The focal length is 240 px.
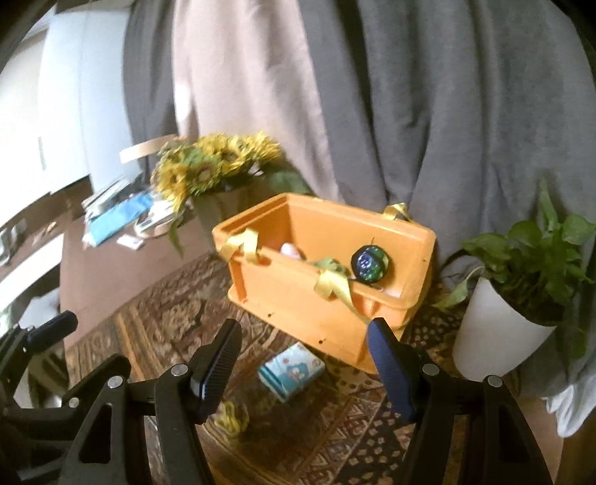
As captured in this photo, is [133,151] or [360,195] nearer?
[360,195]

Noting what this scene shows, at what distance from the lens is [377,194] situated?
1.346 feet

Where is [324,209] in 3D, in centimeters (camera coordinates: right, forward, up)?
(4.6, 42.2, 5.9)

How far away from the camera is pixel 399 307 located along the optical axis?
20.3 centimetres

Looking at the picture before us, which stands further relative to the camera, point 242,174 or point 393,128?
point 242,174

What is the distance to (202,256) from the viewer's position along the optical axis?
542mm

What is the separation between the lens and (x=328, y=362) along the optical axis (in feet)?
0.990

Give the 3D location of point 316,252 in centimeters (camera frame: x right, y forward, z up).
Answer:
(3.7, 47.3, -2.0)

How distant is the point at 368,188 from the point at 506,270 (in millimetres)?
277

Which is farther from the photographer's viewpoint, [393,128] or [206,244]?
[206,244]

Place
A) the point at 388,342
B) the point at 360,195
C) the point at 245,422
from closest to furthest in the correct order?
the point at 388,342
the point at 245,422
the point at 360,195

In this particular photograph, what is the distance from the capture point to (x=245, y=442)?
200 millimetres

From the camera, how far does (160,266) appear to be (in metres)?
0.513

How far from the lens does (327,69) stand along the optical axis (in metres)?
0.332

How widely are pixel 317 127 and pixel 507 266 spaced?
1.489 ft

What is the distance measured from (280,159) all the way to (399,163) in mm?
249

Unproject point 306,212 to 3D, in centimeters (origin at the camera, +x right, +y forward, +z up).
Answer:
(1.5, 44.6, 5.6)

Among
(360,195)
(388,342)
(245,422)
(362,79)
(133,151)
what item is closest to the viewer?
(388,342)

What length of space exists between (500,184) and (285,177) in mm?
412

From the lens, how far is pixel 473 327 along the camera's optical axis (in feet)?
0.757

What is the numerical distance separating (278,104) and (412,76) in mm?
266

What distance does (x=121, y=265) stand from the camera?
1.706ft

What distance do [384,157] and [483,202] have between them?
192 millimetres
